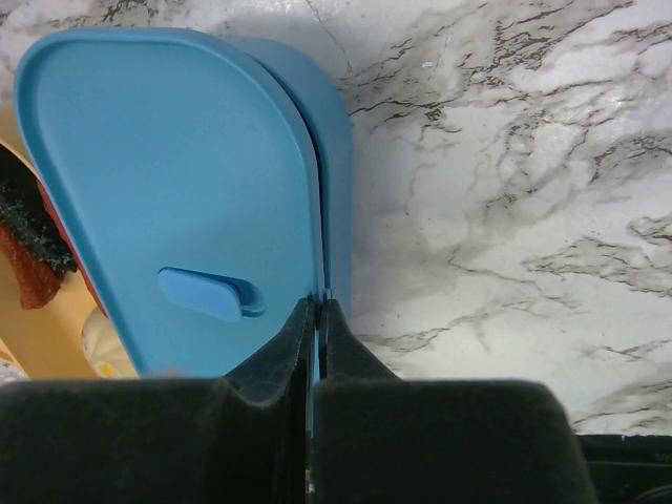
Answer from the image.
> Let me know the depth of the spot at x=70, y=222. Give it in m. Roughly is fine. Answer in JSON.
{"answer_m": 0.16}
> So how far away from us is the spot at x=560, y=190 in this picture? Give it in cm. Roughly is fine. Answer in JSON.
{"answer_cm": 16}
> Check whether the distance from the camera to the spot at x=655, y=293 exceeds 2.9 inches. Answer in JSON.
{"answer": true}
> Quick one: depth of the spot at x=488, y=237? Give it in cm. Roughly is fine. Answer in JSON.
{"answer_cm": 18}
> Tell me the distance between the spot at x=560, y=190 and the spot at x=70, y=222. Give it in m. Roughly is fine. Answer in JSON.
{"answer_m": 0.19}
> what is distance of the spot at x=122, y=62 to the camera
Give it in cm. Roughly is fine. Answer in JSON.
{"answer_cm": 12}
